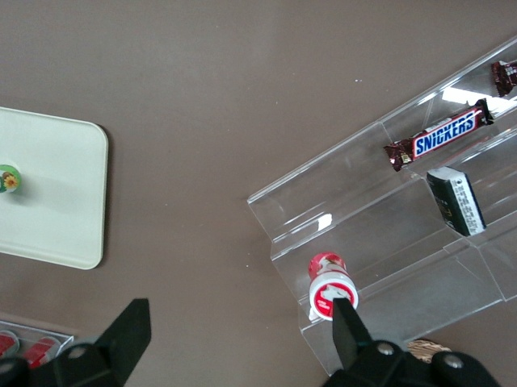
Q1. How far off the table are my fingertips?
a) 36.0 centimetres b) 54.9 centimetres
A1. a)

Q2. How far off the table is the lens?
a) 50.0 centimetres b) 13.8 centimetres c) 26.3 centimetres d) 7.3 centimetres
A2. a)

